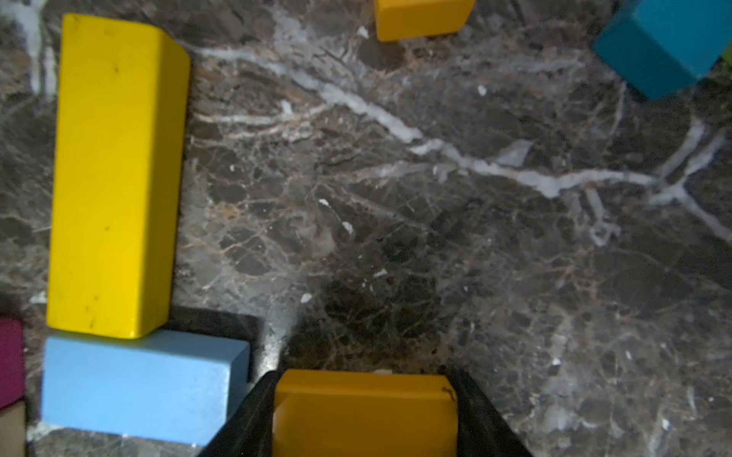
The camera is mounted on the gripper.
Is point [459, 141] less than 2in away from where the picture was taken? Reply YES or NO. NO.
Say the depth of point [176, 131]. No need to be exact. Around 3in.
Tell me the distance from the viewpoint to point [647, 386]. No need to be exact. Around 4in.
How far into the scene is point [387, 21], counting from the camera? No need to be exact. Around 3in.
what depth is point [352, 271] at
No need to be exact. Around 4in.
So how far is point [288, 363] from point [208, 261]? No need to be exact. Around 2in.
In this image, is point [208, 261] over 6in away from the camera? Reply YES or NO. NO.
